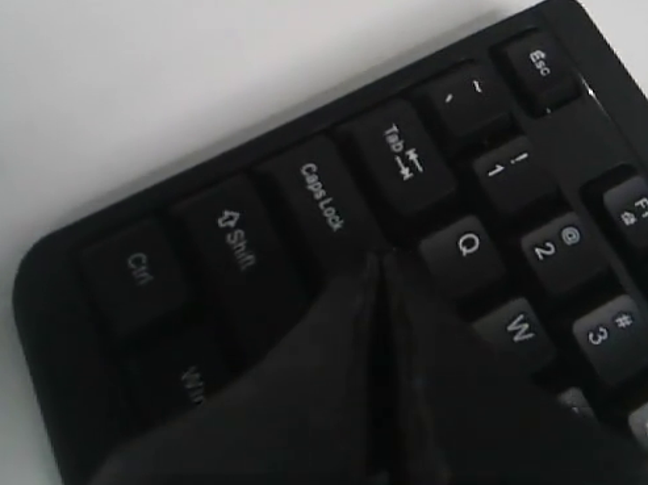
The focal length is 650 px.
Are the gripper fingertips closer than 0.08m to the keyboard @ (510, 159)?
yes
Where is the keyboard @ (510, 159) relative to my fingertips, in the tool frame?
right: 0.028m / up: 0.023m / forward: 0.028m
